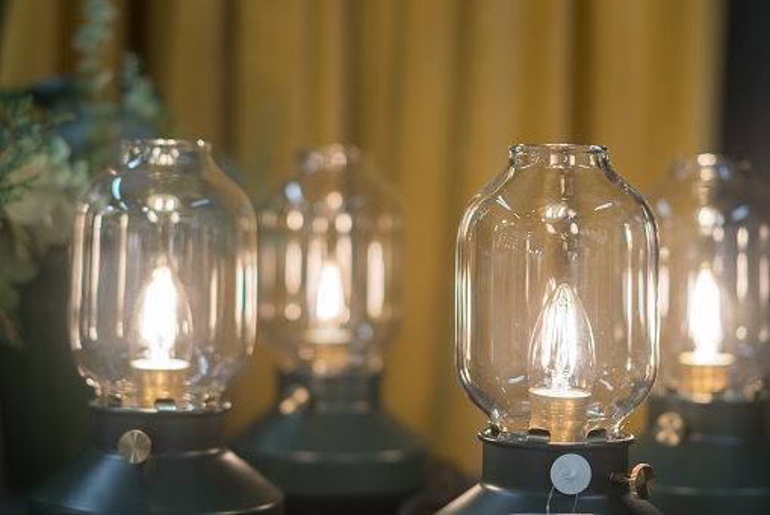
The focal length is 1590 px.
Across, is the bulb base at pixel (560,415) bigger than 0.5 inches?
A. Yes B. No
A
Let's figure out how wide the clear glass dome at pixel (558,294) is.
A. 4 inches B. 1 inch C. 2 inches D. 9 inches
A
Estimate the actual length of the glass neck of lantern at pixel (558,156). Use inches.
2 inches
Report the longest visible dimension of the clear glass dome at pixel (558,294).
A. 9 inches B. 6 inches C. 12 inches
B
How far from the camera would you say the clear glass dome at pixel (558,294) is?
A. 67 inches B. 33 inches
B
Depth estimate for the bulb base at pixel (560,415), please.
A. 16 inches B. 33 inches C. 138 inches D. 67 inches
B
